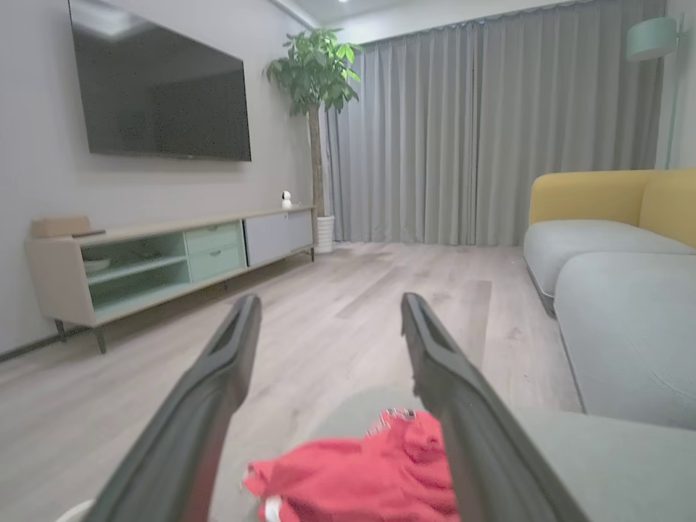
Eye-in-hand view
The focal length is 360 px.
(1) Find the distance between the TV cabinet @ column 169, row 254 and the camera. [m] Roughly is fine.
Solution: 1.9
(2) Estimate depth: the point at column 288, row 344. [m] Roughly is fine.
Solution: 1.5
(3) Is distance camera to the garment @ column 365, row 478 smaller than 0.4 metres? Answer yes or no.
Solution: Yes
